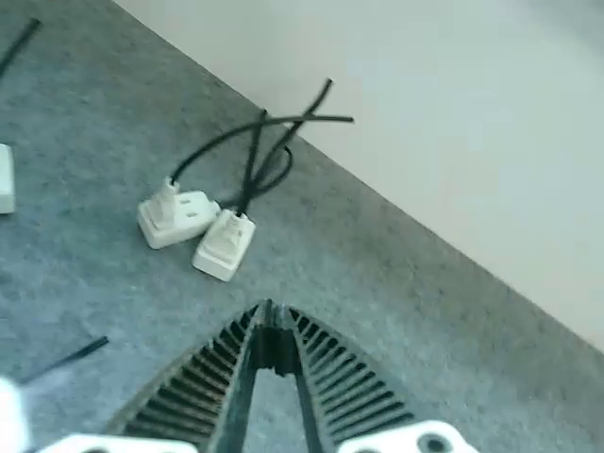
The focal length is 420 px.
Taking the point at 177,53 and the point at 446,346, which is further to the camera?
the point at 177,53

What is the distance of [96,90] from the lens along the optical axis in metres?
0.36

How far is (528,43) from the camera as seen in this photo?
288 millimetres

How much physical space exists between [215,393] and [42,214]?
259 mm

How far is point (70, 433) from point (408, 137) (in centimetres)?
31.8

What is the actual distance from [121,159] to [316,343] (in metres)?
0.29

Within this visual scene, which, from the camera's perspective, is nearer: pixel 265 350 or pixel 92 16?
pixel 265 350

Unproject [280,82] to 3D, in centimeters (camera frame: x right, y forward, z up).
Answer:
(-3.1, 40.0, 13.6)

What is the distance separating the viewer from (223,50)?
41.1cm

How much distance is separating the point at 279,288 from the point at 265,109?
0.20m

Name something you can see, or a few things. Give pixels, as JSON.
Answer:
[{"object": "black cable", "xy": [252, 151]}]

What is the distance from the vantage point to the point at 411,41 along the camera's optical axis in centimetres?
32.4

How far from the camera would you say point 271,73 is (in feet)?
1.31

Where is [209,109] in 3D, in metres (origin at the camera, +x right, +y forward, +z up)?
(-0.100, 0.403, 0.111)

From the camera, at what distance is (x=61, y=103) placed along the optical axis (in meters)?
0.34

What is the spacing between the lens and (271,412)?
27.7 cm

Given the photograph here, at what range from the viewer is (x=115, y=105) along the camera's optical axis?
36.2cm

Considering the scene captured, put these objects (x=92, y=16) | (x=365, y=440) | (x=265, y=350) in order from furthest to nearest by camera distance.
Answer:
1. (x=92, y=16)
2. (x=265, y=350)
3. (x=365, y=440)
